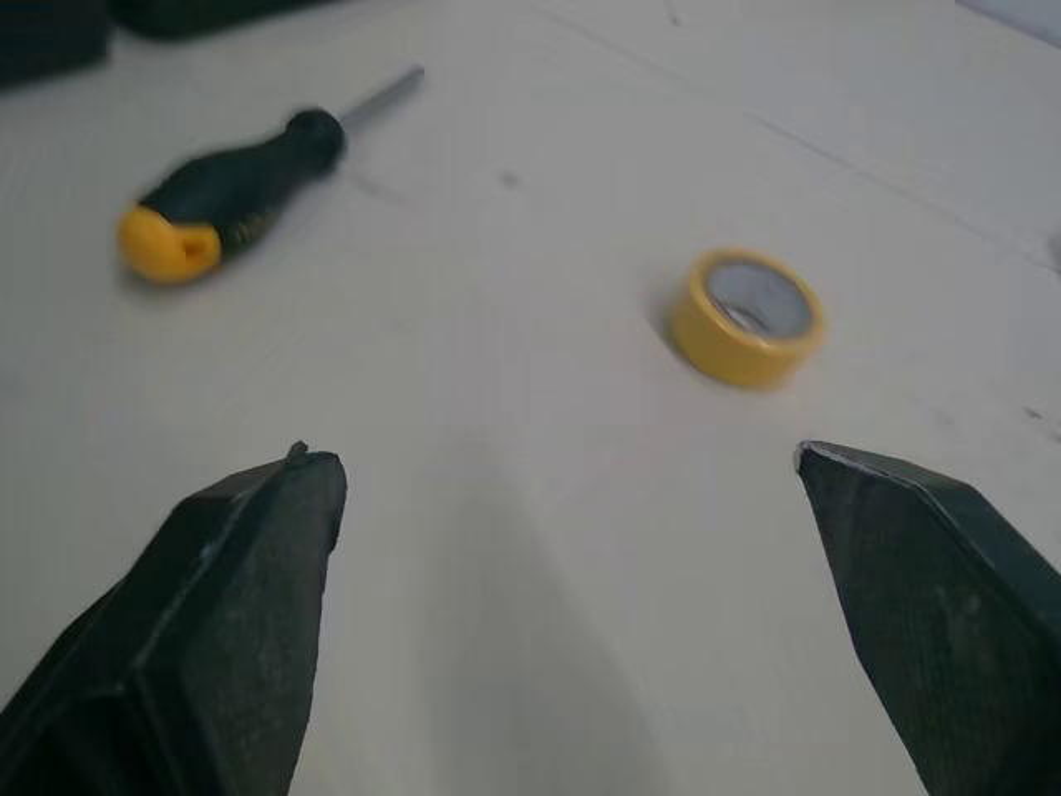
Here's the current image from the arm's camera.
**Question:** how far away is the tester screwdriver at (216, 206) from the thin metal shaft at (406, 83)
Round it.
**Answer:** Around 5 in

